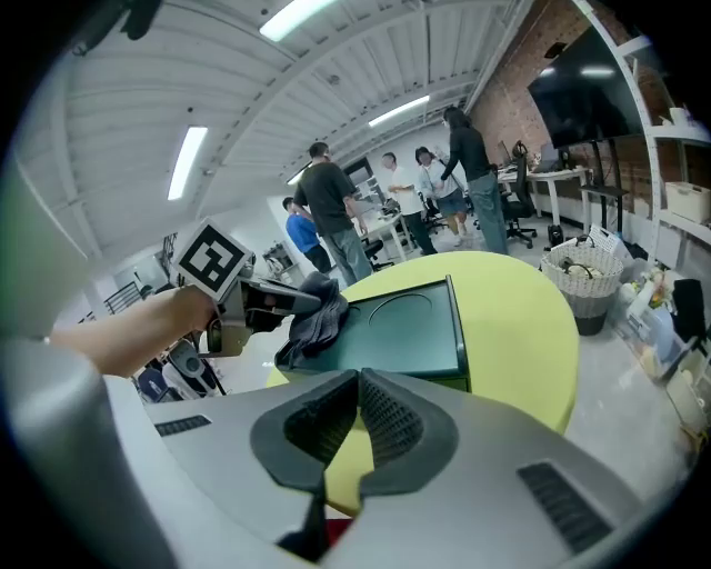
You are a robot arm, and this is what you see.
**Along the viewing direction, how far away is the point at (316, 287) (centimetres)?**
I'd estimate 26.5 centimetres.

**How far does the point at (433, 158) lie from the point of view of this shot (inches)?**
Somewhere near 79.6 inches.

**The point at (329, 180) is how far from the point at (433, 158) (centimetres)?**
It comes to 181.2 centimetres.

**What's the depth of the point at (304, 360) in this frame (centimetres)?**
It's about 21.6 centimetres away.

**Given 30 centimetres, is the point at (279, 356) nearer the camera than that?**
yes

